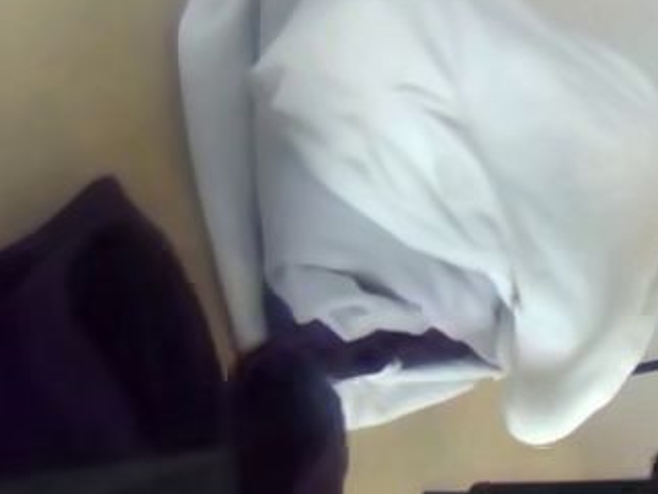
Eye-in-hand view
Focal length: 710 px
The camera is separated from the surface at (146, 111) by 29.4 cm.
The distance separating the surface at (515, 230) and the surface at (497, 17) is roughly 10.4 cm.
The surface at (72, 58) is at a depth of 26.9 cm.
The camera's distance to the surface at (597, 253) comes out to 32.5 cm.
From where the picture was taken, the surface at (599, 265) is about 32.4 cm away.
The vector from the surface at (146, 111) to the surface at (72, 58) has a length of 4.1 cm.
